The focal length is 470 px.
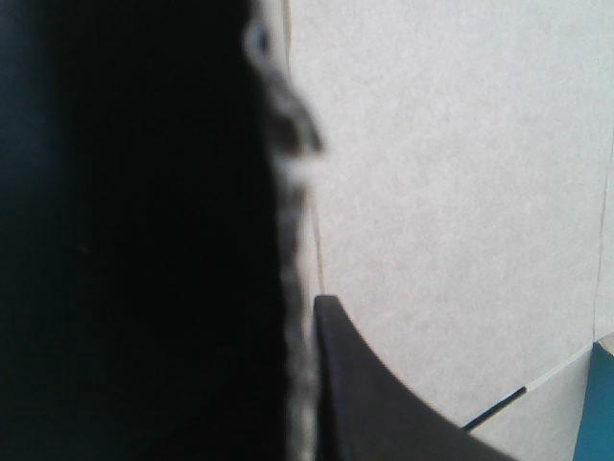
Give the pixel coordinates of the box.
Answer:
[460, 192]

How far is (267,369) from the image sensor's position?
8.3 cm

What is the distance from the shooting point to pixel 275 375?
81 millimetres

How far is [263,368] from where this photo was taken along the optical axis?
8.3 centimetres

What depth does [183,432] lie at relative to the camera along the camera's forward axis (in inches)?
2.56

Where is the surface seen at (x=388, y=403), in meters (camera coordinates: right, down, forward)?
(0.013, 0.030, 0.072)

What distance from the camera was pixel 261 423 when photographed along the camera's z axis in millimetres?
67

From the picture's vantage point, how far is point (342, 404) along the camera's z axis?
0.235 feet

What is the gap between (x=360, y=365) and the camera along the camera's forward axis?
83mm

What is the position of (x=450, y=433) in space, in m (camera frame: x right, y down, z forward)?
(0.019, 0.030, 0.063)

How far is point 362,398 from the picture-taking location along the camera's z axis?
2.89 inches
